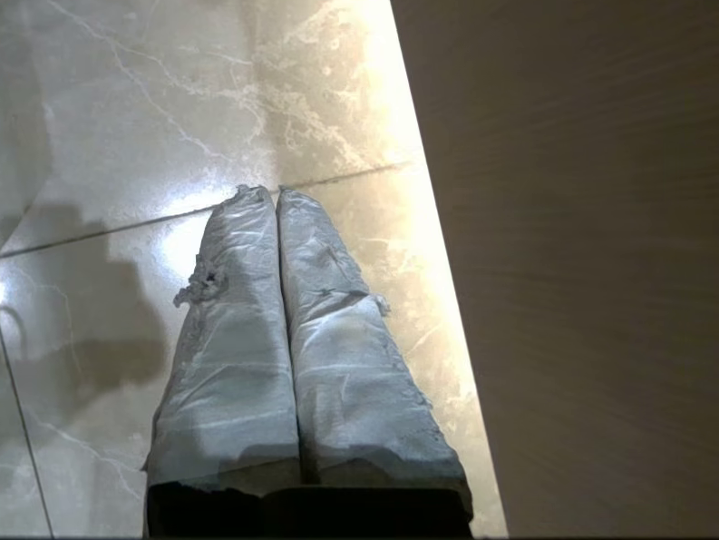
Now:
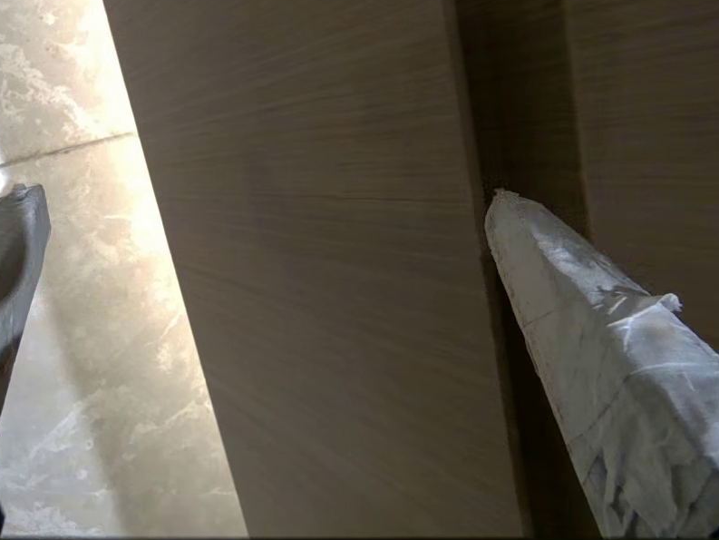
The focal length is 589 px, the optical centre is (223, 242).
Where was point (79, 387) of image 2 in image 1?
hidden
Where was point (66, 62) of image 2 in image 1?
[339, 105]
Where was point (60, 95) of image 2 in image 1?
[332, 133]
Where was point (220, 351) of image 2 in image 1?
[496, 346]
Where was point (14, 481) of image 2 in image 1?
hidden
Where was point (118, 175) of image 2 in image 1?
[377, 202]
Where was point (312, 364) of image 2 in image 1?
[606, 344]
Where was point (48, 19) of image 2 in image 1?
[326, 71]
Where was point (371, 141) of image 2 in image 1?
[688, 134]
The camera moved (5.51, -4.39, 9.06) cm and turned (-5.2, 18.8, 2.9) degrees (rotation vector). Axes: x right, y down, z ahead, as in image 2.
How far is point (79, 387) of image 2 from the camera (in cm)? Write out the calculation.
Same point in image 1: hidden, so can't triangulate
Depth by eye: about 60.4 cm
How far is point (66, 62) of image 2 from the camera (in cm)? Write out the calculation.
Same point in image 1: (339, 105)
Lens distortion: small
With the camera's turn undone = (339, 105) rotated by (5.2, -18.8, -2.9) degrees = (136, 47)
Disparity in x = 136 - 66 = 70 px
Pixels from centre = 136 - 223 = -87 px
Depth = (focal length * move right - pixels from centre * move ahead) / disparity = (589 * 5.51 - (-87) * 9.06) / 70 = (3245.39 - (-788.22)) / 70 = 4033.61 / 70 = 57.6 cm
